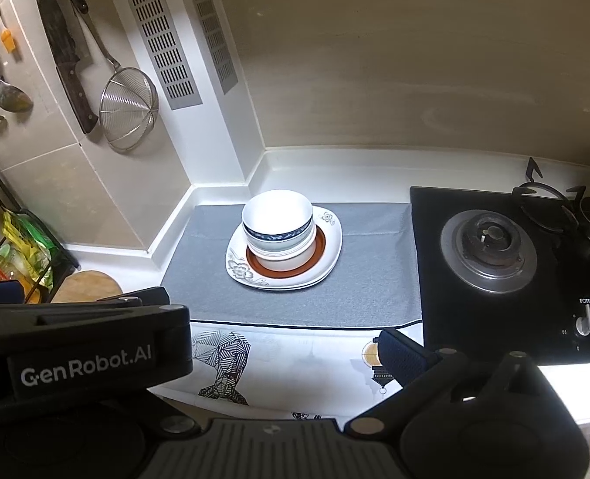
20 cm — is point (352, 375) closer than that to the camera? no
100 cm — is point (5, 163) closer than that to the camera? yes
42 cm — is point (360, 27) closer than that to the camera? no
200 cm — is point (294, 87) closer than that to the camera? yes
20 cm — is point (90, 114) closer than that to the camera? no
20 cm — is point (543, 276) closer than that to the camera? no
